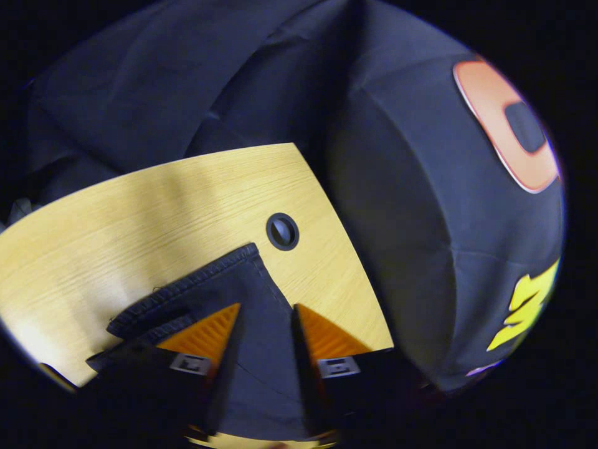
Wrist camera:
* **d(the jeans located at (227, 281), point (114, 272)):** 4.3 inches
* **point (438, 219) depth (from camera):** 10.2 inches
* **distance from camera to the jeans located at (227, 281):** 6.8 inches
